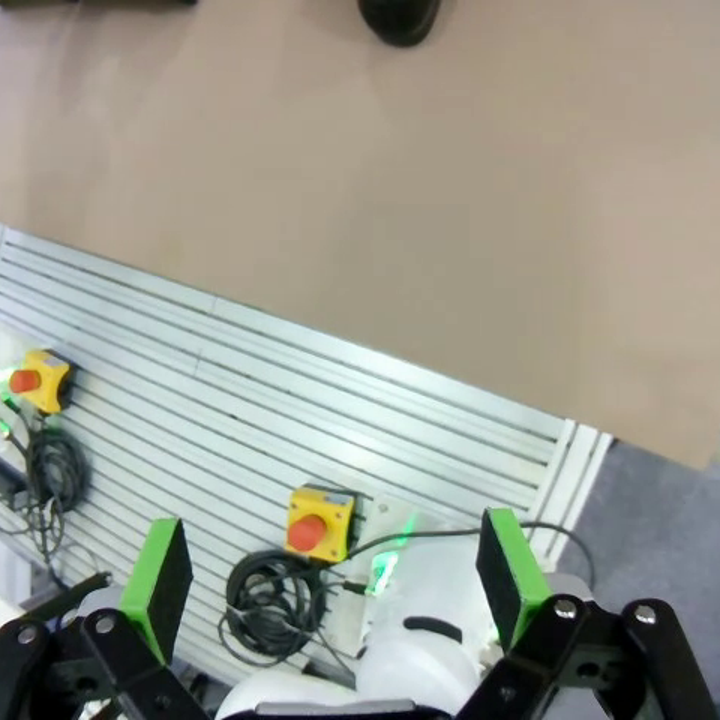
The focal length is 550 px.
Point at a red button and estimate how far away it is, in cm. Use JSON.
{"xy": [306, 531], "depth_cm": 60.9}
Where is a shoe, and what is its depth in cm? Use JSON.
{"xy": [401, 23], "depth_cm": 42.7}
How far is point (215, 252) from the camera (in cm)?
56.1
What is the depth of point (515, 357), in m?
0.48
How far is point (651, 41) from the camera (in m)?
0.39
